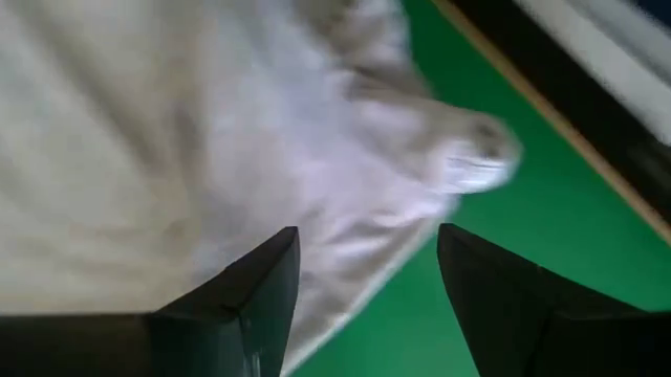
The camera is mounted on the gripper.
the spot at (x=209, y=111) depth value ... 7.6 in.
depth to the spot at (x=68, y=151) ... 7.8 in.
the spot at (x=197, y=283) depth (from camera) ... 7.0 in.
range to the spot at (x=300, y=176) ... 7.0 in.
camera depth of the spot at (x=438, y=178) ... 6.8 in.
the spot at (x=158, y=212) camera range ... 7.2 in.
